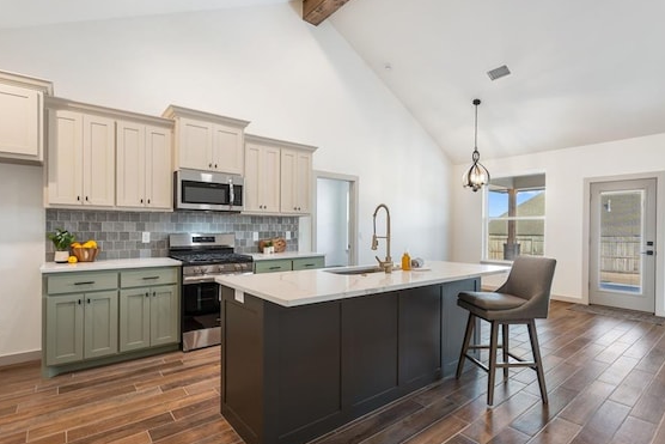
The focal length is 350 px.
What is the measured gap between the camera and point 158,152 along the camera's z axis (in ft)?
11.6

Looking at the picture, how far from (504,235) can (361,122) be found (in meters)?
3.61

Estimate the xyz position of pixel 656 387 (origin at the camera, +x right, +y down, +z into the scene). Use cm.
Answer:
(252, 129, 267)

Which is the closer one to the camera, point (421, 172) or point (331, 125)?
point (331, 125)

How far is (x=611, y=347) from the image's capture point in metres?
3.55

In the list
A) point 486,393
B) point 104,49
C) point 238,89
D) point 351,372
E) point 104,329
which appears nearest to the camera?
point 351,372

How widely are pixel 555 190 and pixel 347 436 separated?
572cm

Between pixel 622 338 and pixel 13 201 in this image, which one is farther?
pixel 622 338

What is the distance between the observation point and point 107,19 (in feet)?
11.6

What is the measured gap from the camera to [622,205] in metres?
5.27

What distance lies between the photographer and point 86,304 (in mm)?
2933

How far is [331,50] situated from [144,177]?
348cm

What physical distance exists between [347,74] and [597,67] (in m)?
3.33

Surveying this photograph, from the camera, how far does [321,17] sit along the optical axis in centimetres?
495

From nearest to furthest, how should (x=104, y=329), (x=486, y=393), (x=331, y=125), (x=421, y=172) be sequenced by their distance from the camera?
(x=486, y=393) < (x=104, y=329) < (x=331, y=125) < (x=421, y=172)

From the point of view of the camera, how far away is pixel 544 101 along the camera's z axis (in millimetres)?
5109

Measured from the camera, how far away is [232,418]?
2.12 metres

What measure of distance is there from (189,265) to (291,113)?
104 inches

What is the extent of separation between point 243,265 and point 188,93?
2.08m

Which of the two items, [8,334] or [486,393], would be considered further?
[8,334]

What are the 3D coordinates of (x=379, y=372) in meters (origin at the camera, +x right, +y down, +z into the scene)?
(0.32, 1.01, 2.32)

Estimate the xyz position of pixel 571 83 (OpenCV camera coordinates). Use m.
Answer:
(3.18, -1.84, 4.66)

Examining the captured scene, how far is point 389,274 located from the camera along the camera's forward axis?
263 cm
